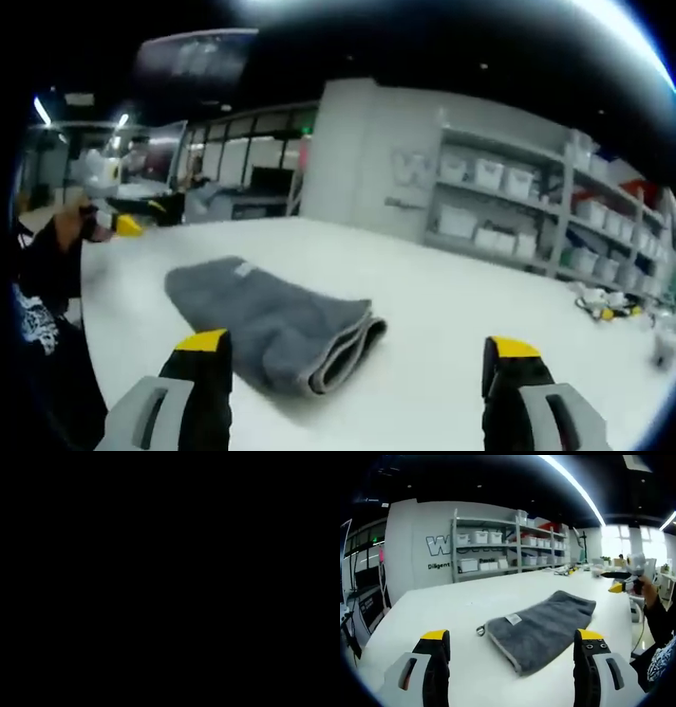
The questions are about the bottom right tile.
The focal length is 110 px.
Q1. How far into the scene is the white table at (443, 608), counting from the camera (cm)? Spell it out.
A1. Forty-five centimetres

Q2. How much extra distance from the camera does point (456, 532) have compared with the folded towel at (543, 627) (cm)? Spell it out.
A2. Two hundred twenty centimetres

Q3. Check whether the distance from the camera to point (496, 543) is below 400 centimetres. Answer yes or no.
A3. Yes

Q4. please estimate depth for point (495, 573)
[cm] Spell it out.
A4. Three hundred twenty-six centimetres

Q5. What distance separates point (446, 577) from the camera (cm)? Spell it out.
A5. Two hundred fifty-five centimetres

